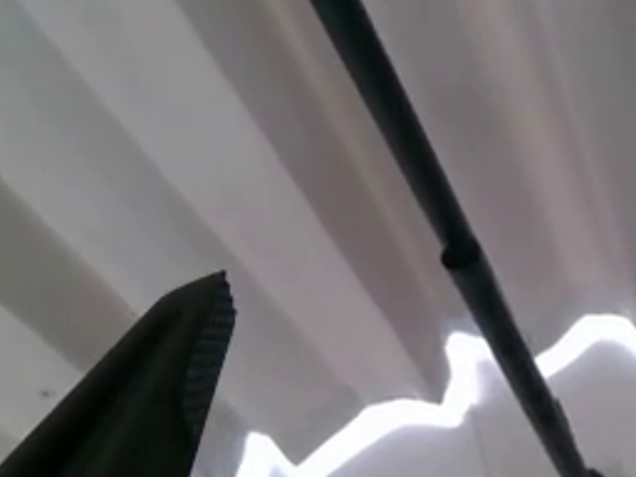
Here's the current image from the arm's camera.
Q1. What's the distance to the spot at (x=614, y=300) from the camera position?
a) 0.627 metres
b) 1.115 metres
A1. b

Q2. If you measured from the camera, would the spot at (x=614, y=337) or the spot at (x=179, y=13) be closer?
a) the spot at (x=179, y=13)
b) the spot at (x=614, y=337)
A2. a

Q3. Is the spot at (x=374, y=413) nearer to the point the photo was taken from than the spot at (x=120, y=310)?
a) No
b) Yes
A3. a

Q4. Could you work out the distance between the spot at (x=179, y=13) and the spot at (x=540, y=357)?
a) 0.711 metres
b) 2.303 metres
c) 1.052 metres
d) 1.556 metres
A4. a

Q5. what is distance of the spot at (x=540, y=357) to the camera
a) 1.180 metres
b) 1.764 metres
A5. a

Q6. Determine the distance from the spot at (x=614, y=337) to the spot at (x=614, y=300).
a) 0.120 metres
b) 0.074 metres
A6. b

Q7. Camera distance of the spot at (x=298, y=109)?
a) 0.891 metres
b) 1.869 metres
A7. a

Q8. If you stretched a string from the spot at (x=120, y=310) straight to the spot at (x=374, y=413), how long would it be?
a) 0.301 metres
b) 0.422 metres
A8. b

